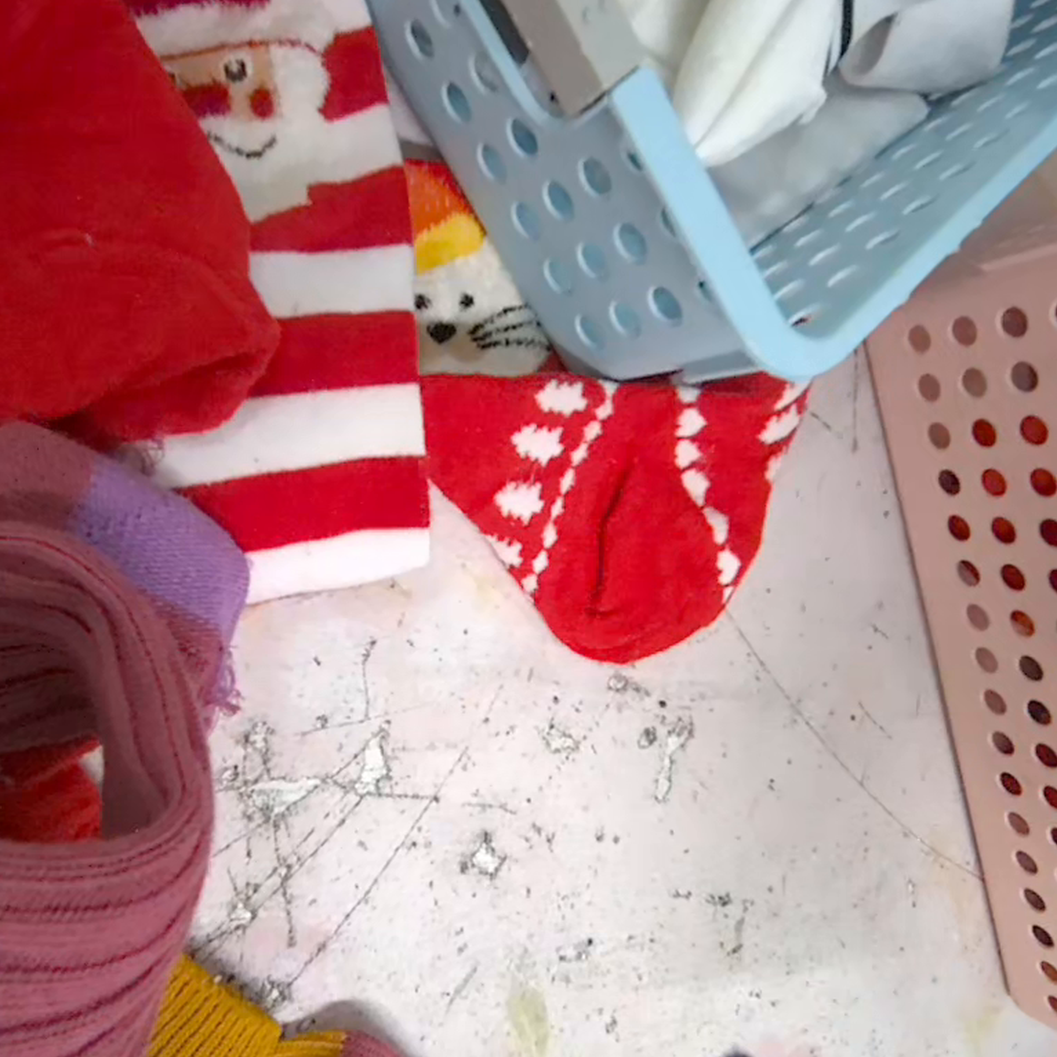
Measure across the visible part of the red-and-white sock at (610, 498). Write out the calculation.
Physical size ~ 7.3 cm
Endpoints: (606, 661), (613, 384)
Apparent size = sqrt((613 - 606)**2 + (661 - 384)**2) = 277 px
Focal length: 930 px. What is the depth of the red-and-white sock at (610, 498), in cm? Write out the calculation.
Distance from the camera = focal length * physical size / apparent size = 930 * 7.3 / 277 = 24.5 cm
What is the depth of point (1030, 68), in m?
0.248
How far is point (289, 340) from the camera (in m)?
0.198
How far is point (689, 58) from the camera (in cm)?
19.8
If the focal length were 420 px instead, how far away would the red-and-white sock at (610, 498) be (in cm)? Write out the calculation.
Distance from the camera = focal length * physical size / apparent size = 420 * 7.3 / 277 = 11.1 cm
